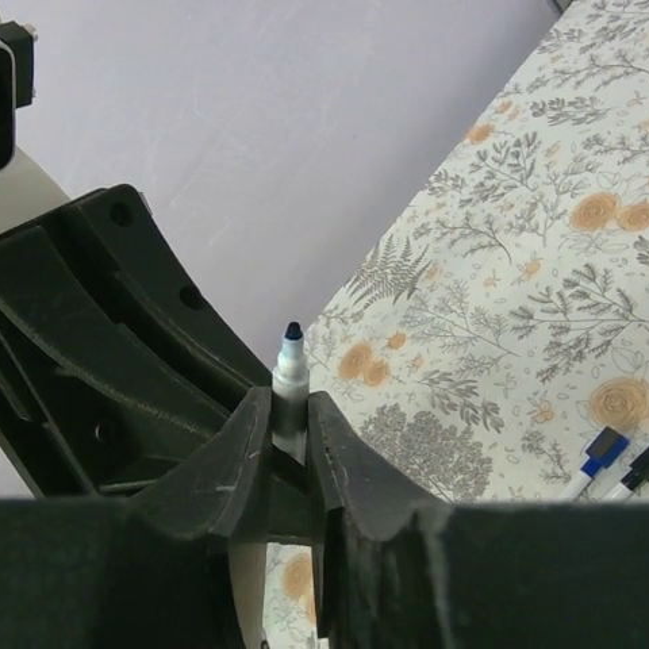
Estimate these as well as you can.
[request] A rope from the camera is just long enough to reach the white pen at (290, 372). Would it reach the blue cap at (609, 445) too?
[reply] no
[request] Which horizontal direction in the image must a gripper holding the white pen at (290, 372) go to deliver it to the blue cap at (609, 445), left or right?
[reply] right
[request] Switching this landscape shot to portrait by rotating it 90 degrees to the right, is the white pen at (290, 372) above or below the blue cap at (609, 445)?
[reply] above
